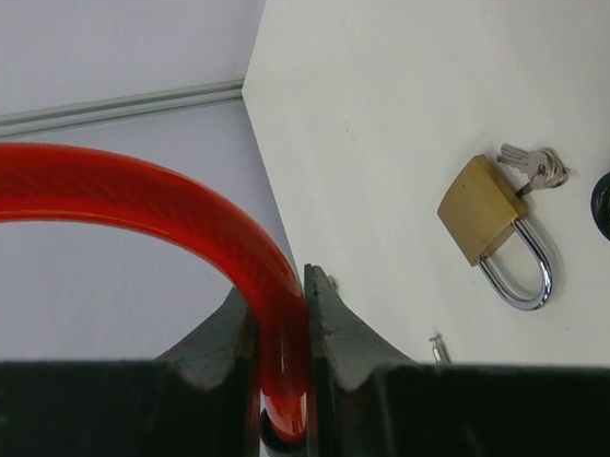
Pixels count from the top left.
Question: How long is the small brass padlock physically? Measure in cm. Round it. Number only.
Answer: 10

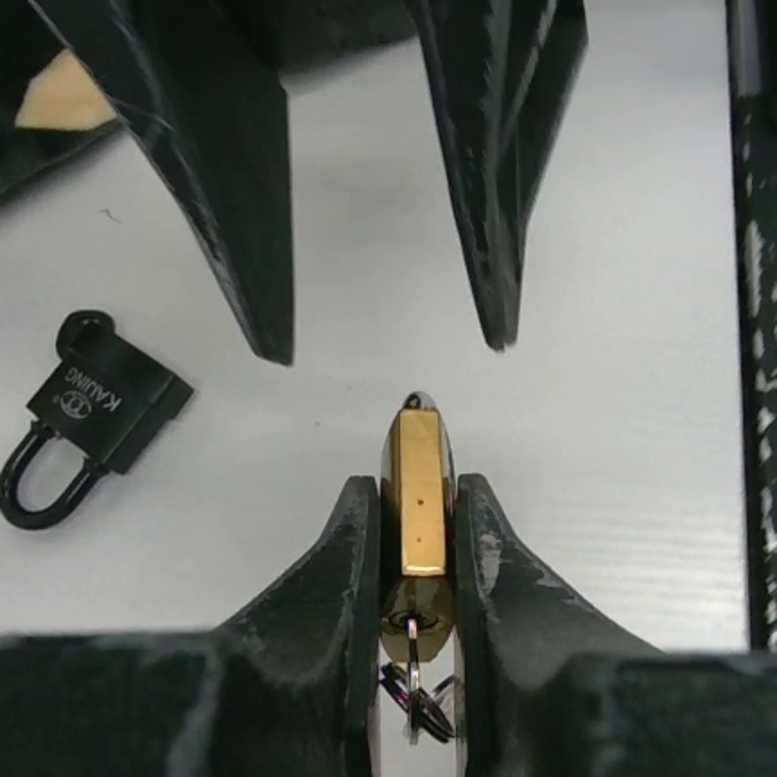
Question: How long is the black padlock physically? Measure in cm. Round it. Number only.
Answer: 9

